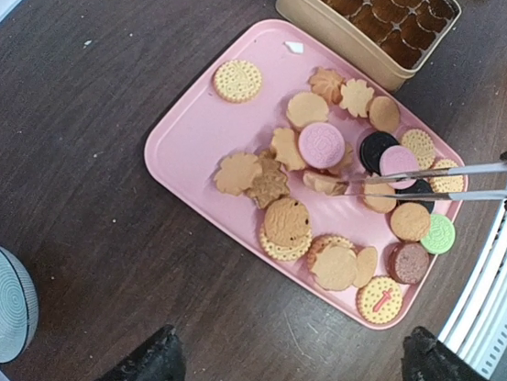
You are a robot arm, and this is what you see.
> Suppose a half-photo thumbnail must exclude the dark red round cookie at column 407, row 266. Which half, left or right, should it show?
left
> Which is nearer the right edge of the frame, the dark red round cookie at column 407, row 266 or the small tan cookie at column 236, row 174?
the dark red round cookie
